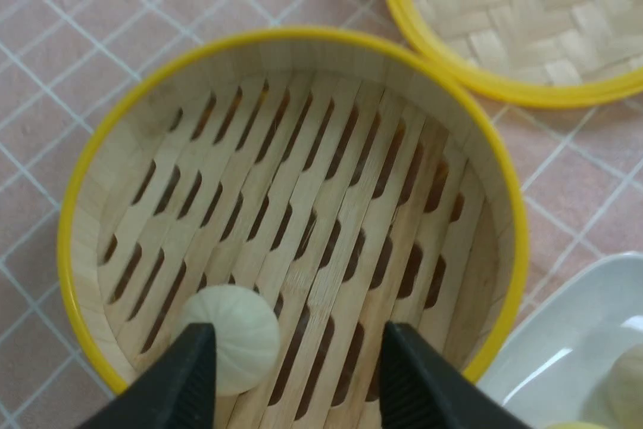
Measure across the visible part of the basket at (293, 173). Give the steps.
True size ≈ 22.2 cm
Edge pixels: (59, 230), (525, 226)
Apparent size = √((525 - 59)² + (230 - 226)²) = 466 px
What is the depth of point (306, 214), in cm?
30.1
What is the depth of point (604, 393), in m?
0.269
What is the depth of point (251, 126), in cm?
32.4
